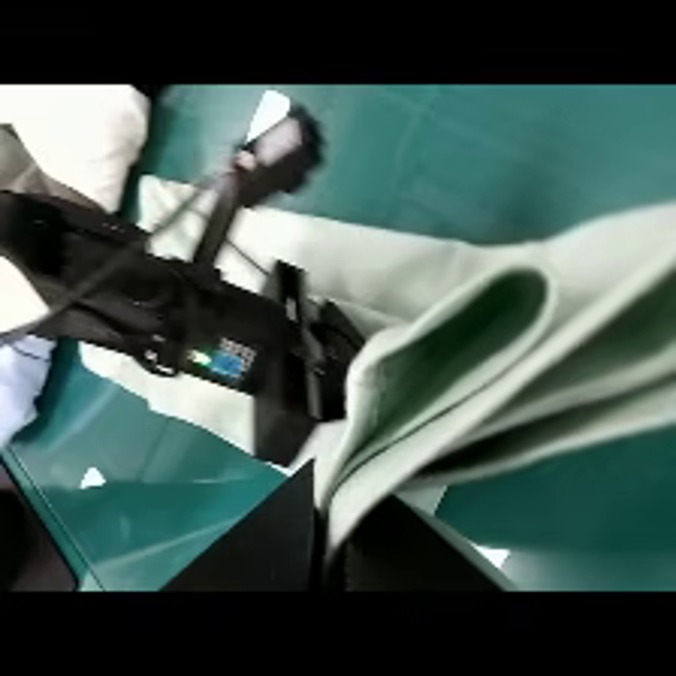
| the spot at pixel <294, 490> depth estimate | 0.146 m |
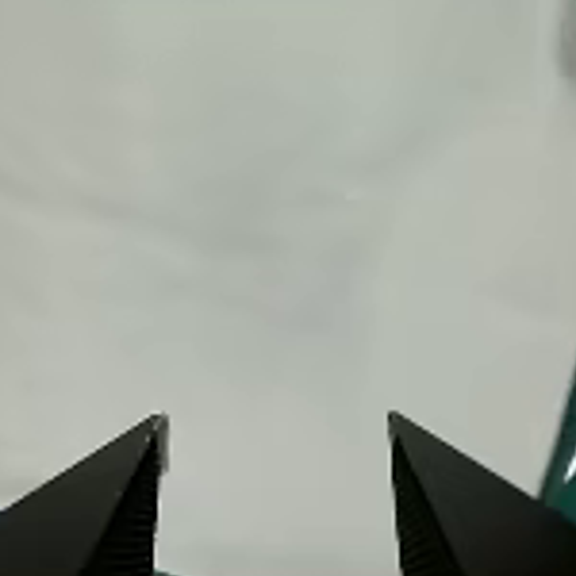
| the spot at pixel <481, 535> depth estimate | 0.126 m |
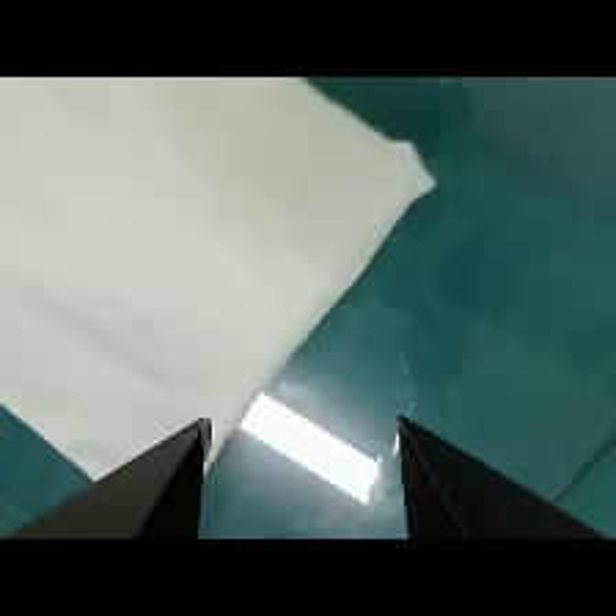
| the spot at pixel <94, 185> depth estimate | 0.315 m |
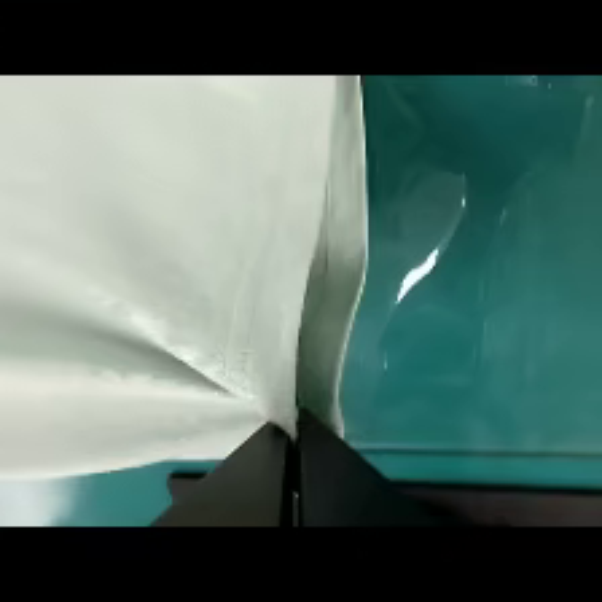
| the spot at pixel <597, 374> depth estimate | 0.256 m |
